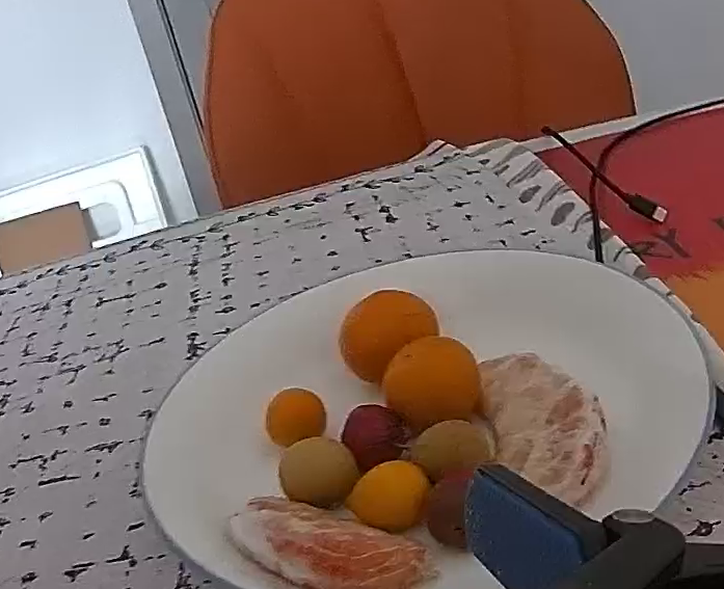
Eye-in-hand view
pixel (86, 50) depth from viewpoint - 1.605 m
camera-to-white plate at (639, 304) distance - 0.289 m
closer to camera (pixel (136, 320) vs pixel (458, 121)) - pixel (136, 320)
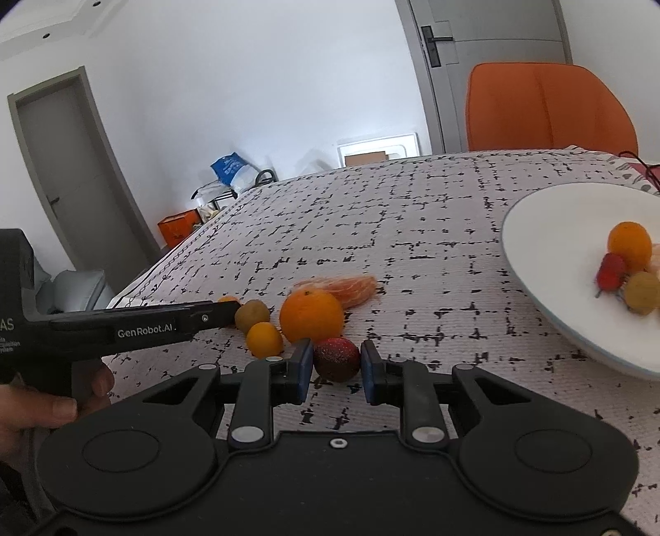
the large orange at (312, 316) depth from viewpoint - 0.180 m
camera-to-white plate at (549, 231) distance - 0.189 m
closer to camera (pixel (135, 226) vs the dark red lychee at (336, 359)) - the dark red lychee at (336, 359)
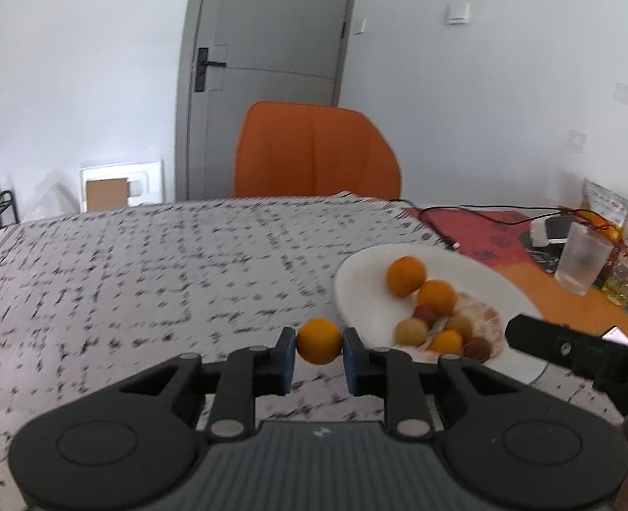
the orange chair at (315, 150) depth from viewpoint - 0.800 m
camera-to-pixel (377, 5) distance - 1.187 m
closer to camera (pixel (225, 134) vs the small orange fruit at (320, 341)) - the small orange fruit at (320, 341)
